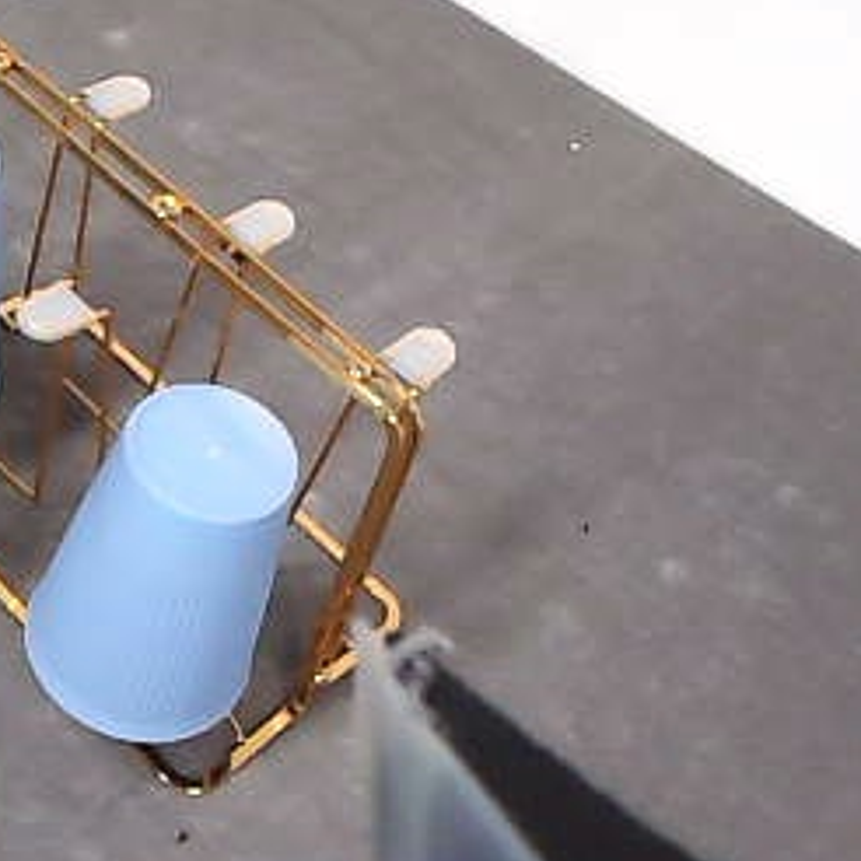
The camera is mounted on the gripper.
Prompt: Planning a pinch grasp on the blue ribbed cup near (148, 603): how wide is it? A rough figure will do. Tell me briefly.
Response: I'd estimate 7 centimetres.

